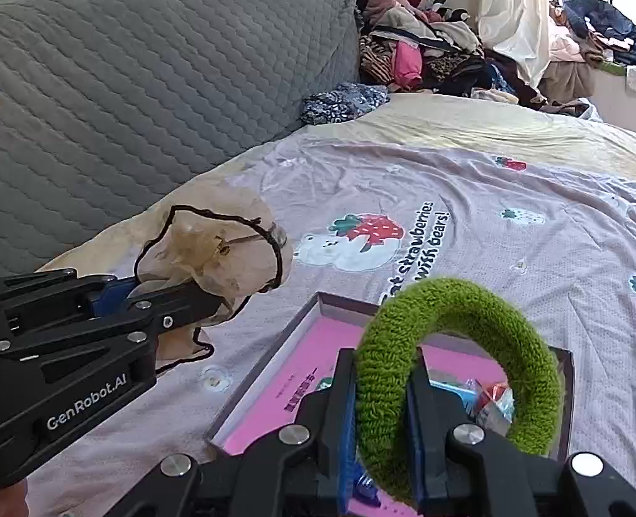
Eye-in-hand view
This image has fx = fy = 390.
**i need the depth for the spot at (75, 133)
Give it in cm. Return JSON.**
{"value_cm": 65.7}

**i need the depth for the spot at (124, 200)
Give it in cm. Return JSON.**
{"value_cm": 78.7}

**i need the depth for the spot at (445, 407)
Give it in cm. Return JSON.**
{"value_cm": 8.8}

**i need the depth for the spot at (157, 115)
Give it in cm. Return JSON.**
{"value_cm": 83.0}

**i need the depth for the spot at (624, 12)
Give it in cm. Return JSON.**
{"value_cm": 181.8}

**i need the depth for the spot at (320, 494)
Give it in cm. Return JSON.**
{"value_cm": 6.7}

**Work out how far the spot at (251, 258) is from the camera's viewpoint. Give it in cm. Return JSON.**
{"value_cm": 16.4}

**Judging from the image, how far is the spot at (124, 200) from the spot at (320, 494)? Give it in cm. Return JSON.**
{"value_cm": 86.1}

